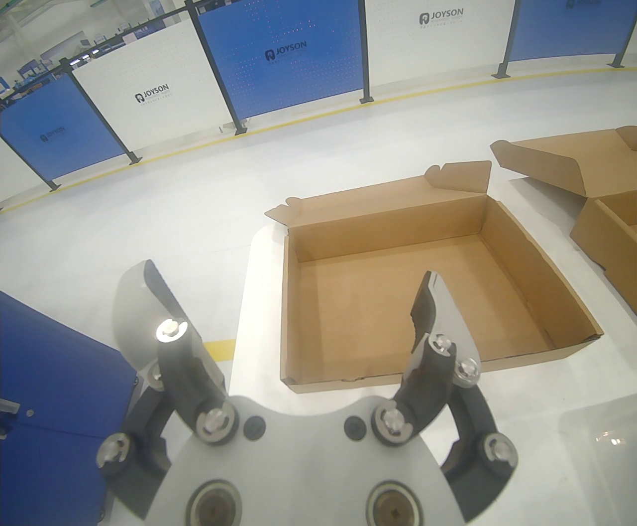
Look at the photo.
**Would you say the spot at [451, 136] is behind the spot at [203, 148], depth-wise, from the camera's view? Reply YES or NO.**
NO

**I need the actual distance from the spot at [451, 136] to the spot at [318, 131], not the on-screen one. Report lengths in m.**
About 1.24 metres apart.

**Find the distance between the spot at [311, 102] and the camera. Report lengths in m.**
Its depth is about 2.77 metres.

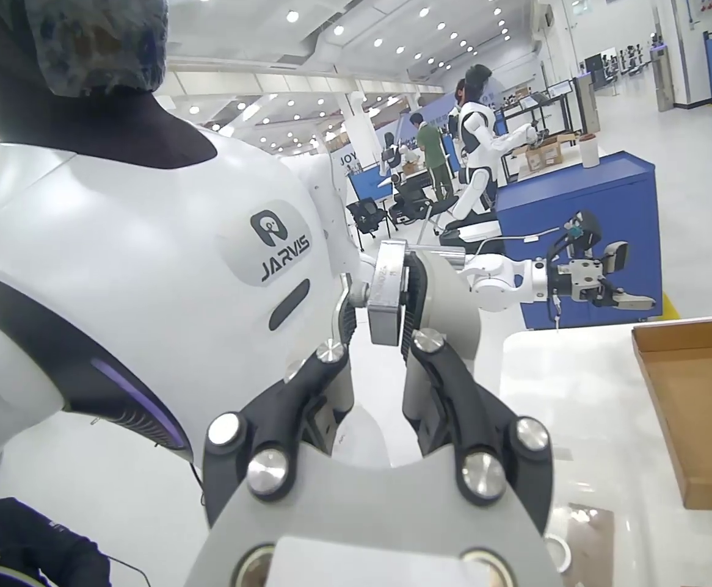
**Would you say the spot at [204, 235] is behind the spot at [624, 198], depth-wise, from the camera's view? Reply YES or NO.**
NO

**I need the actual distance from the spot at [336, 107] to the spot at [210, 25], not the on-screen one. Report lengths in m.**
About 2.58 metres apart.

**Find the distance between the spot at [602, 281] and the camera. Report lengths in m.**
Its depth is about 0.45 metres.

